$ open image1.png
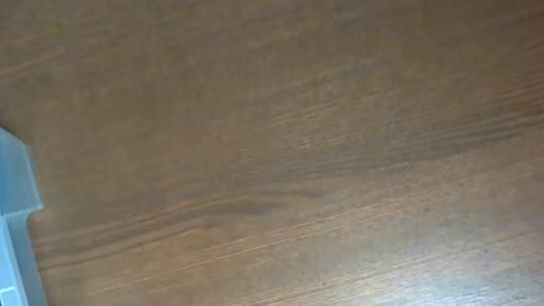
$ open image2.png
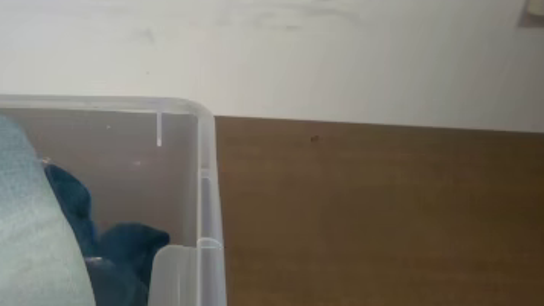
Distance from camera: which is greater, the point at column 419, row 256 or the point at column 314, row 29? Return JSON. {"answer": "point at column 314, row 29"}
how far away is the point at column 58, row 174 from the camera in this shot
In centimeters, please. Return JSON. {"answer_cm": 28.6}
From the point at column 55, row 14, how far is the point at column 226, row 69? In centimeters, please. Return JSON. {"answer_cm": 21.3}
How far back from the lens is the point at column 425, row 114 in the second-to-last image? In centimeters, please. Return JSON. {"answer_cm": 44.0}
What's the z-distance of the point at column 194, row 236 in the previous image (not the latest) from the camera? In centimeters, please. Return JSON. {"answer_cm": 40.7}
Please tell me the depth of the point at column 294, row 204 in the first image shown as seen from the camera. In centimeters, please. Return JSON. {"answer_cm": 42.0}
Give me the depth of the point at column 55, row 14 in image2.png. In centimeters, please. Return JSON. {"answer_cm": 55.5}
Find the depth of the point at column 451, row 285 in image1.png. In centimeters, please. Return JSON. {"answer_cm": 42.6}
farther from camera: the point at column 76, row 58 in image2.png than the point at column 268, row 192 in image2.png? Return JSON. {"answer": true}
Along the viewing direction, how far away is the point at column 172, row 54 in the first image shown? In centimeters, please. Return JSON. {"answer_cm": 42.2}
